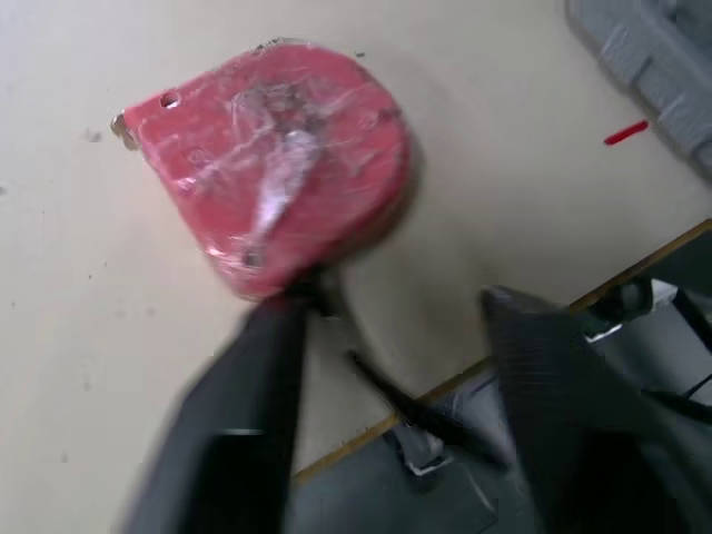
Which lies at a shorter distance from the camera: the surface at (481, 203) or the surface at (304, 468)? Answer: the surface at (304, 468)
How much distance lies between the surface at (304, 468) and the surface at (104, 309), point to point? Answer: around 6.1 centimetres
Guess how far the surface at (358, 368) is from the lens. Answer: around 10.1 centimetres
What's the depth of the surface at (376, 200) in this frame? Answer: around 10.2 centimetres
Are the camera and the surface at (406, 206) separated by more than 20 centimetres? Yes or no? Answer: no
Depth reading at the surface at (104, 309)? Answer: around 10.4 centimetres
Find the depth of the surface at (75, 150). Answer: around 11.8 centimetres
